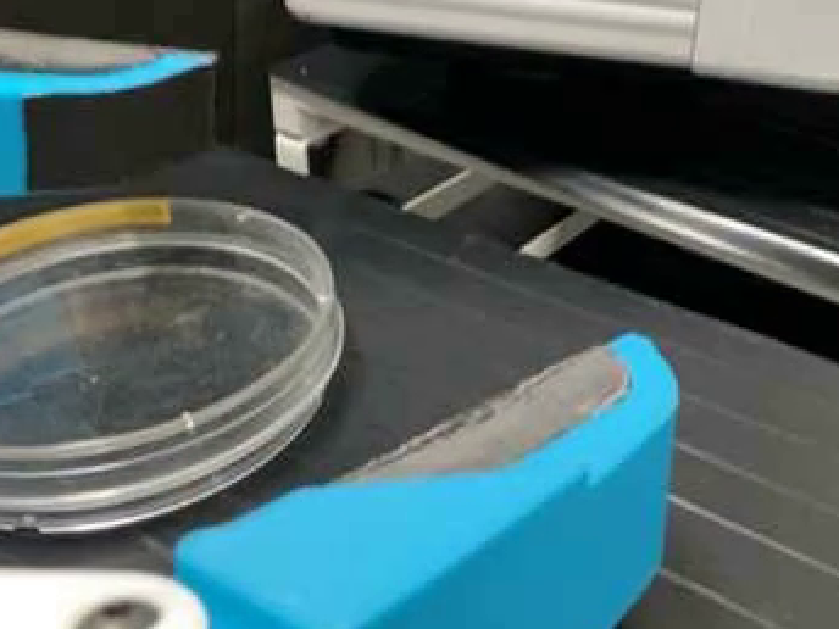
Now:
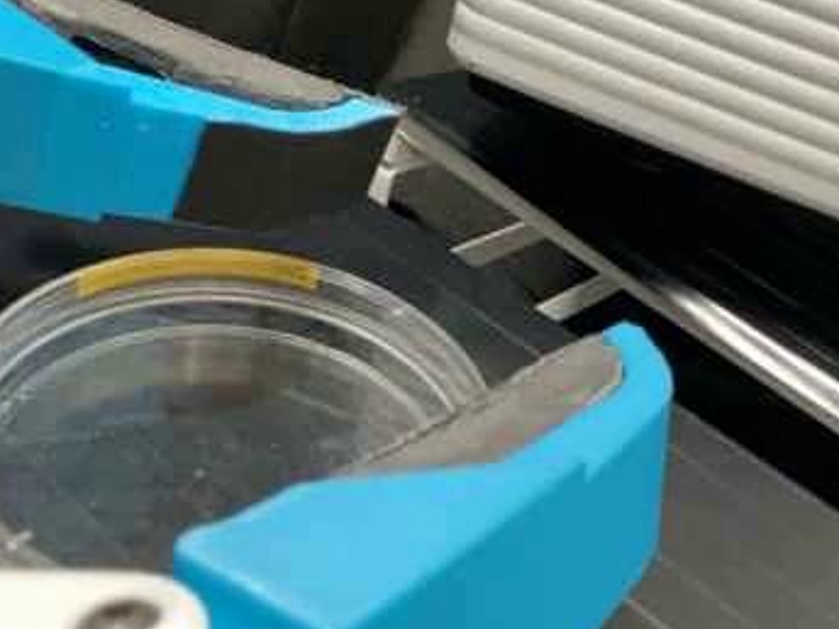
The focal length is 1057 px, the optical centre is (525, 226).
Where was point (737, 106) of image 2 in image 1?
out of view
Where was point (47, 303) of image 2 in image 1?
out of view
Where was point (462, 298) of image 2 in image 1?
[341, 218]
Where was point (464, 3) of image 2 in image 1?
out of view
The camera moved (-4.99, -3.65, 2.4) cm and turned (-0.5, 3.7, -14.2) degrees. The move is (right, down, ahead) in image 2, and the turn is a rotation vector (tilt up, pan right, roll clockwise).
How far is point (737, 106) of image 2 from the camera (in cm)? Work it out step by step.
Match in image 1: out of view, so can't triangulate
Depth by eye: about 25.3 cm
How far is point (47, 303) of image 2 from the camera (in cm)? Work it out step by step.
Match in image 1: out of view, so can't triangulate
Depth by eye: about 18.9 cm
